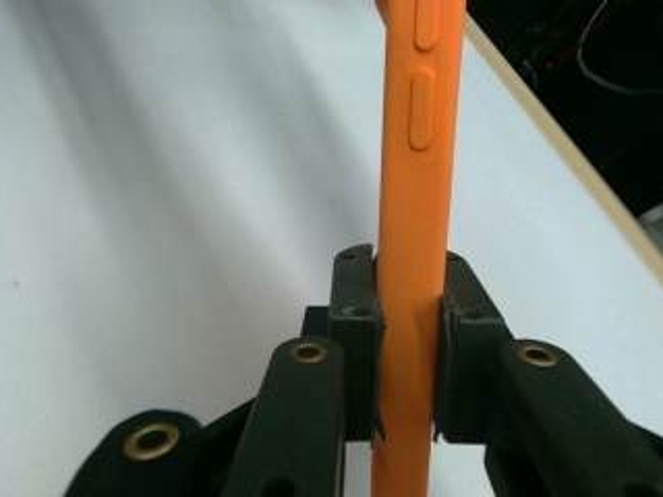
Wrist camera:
Is the point at 626,50 less than 2700 millimetres away from where the picture was taken? (Y/N)

Y

Kindly provide the distance between the point at 88,90 and the orange phone case at pixel 411,208. No need to be exact. Spell it out.

one hundred sixty-three millimetres

How far does the camera sit from the point at 127,92? No need to be exact. Spell it out.

one hundred ninety-one millimetres

The orange phone case at pixel 411,208 closer than the point at 653,170? (Y/N)

Y

